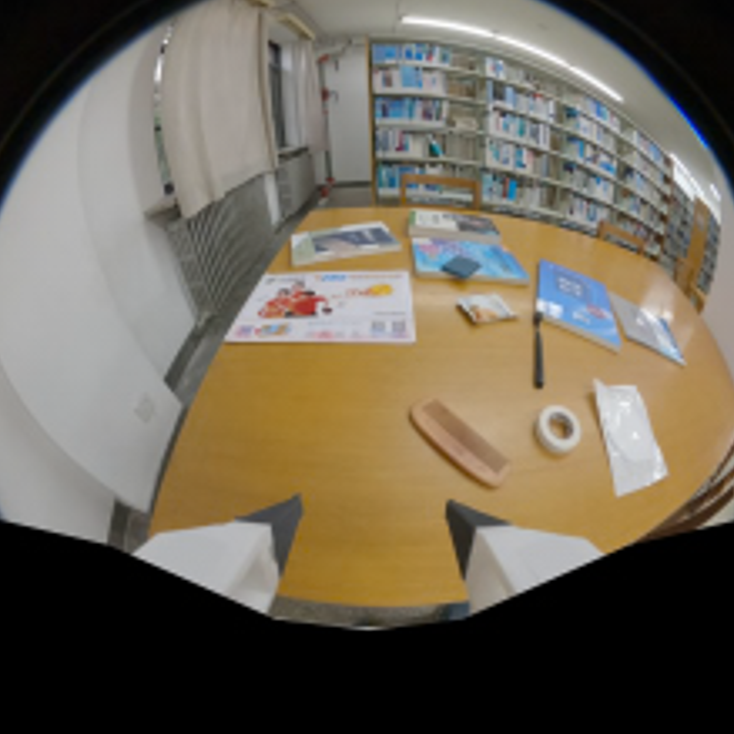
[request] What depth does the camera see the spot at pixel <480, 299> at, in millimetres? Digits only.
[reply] 500
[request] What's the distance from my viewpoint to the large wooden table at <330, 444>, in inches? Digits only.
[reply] 13.0
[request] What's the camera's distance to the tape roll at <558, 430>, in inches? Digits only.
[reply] 12.6
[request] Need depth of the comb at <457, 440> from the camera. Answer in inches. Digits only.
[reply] 12.5
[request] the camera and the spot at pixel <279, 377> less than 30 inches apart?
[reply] yes
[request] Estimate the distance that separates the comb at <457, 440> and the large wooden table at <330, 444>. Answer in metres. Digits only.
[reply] 0.147
